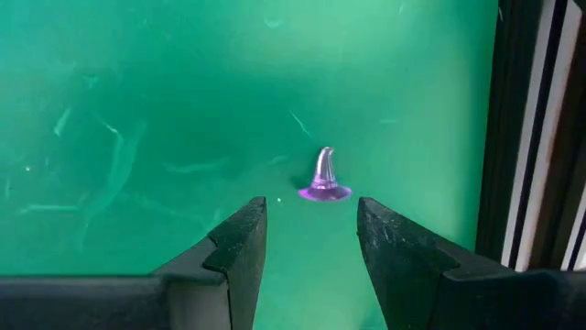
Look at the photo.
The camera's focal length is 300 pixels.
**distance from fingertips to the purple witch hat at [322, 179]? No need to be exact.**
1 inch

